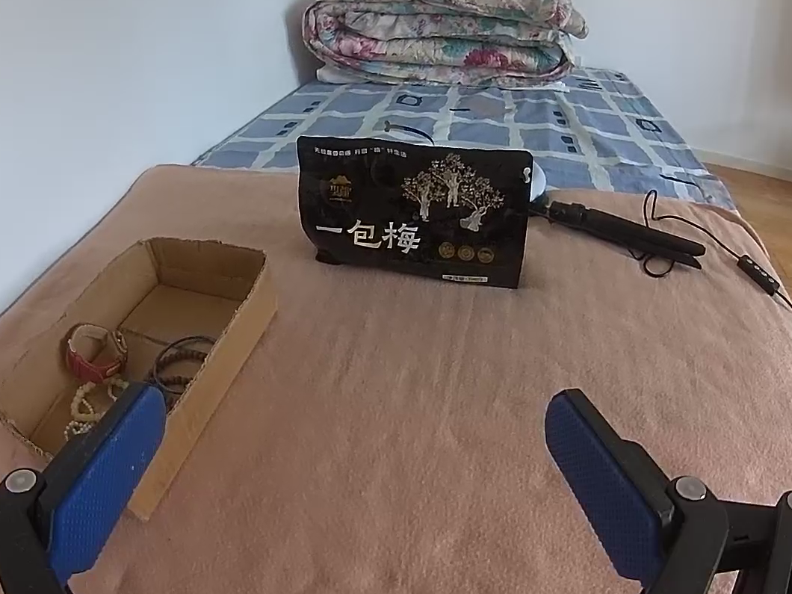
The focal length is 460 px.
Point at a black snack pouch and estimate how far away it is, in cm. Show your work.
Position in the image: (420, 209)
Opposite edges: (298, 201), (527, 220)
Apparent size = √((527 - 298)² + (220 - 201)²) = 230 px
Physical size ≈ 23.5 cm
Depth = focal length × physical size / apparent size = 460 × 23.5 / 230 = 47.0 cm
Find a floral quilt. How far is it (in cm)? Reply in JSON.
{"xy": [436, 24], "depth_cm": 107.6}
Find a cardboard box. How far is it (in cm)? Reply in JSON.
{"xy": [166, 291], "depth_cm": 48.5}
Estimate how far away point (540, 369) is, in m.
0.362
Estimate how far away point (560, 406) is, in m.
0.099
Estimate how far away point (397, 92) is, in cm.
112.0
